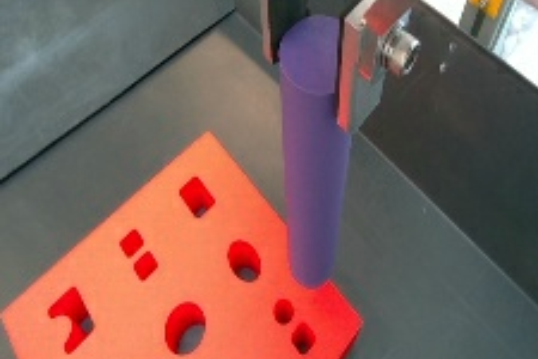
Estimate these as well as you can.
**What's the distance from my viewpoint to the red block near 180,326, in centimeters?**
35.0 cm.

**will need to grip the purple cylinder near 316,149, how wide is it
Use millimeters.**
29 mm.

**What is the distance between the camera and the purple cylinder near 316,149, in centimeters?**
16.5 cm.

